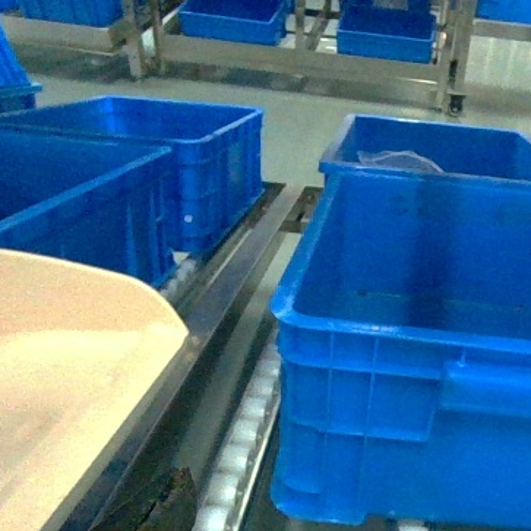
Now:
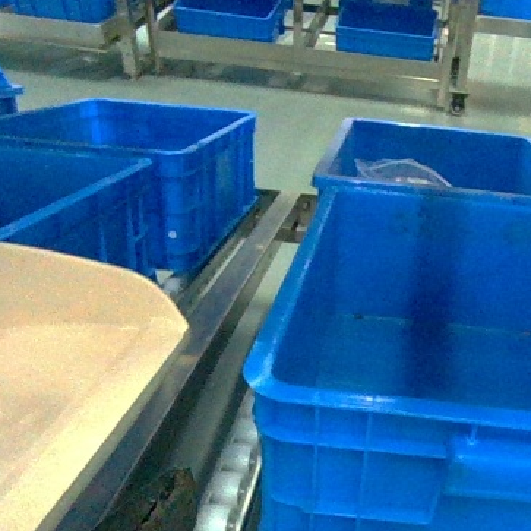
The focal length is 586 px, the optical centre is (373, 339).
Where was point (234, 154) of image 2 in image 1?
[244, 147]
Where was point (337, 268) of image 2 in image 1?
[342, 247]
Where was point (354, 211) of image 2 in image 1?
[358, 193]
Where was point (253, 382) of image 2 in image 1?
[279, 313]
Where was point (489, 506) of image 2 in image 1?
[477, 424]
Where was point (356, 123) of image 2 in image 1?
[358, 119]
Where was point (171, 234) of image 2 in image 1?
[187, 218]
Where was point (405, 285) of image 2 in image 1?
[405, 264]
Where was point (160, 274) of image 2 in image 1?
[176, 255]
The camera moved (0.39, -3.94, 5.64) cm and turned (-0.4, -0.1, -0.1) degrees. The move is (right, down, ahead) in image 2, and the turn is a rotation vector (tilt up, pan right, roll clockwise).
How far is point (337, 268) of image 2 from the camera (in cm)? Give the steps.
Match in image 1: (342, 247)
Lens distortion: small
Corrected for the turn = (342, 247) rotated by (0.4, 0.1, 0.1) degrees = (343, 243)
Parallax in y = 243 - 268 = -25 px
Pixels from centre = 243 - 339 = -96 px
Depth = (focal length * move down - pixels from centre * move ahead) / parallax = (586 * (-3.94) - (-96) * 5.64) / (-25) = (-2308.84 - (-541.44)) / (-25) = -1767.4 / (-25) = 70.7 cm
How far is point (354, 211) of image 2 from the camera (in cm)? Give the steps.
Match in image 1: (358, 193)
Lens distortion: small
Corrected for the turn = (358, 193) rotated by (0.4, 0.1, 0.1) degrees = (359, 189)
Parallax in y = 189 - 211 = -22 px
Pixels from centre = 189 - 339 = -150 px
Depth = (focal length * move down - pixels from centre * move ahead) / parallax = (586 * (-3.94) - (-150) * 5.64) / (-22) = (-2308.84 - (-846)) / (-22) = -1462.84 / (-22) = 66.5 cm
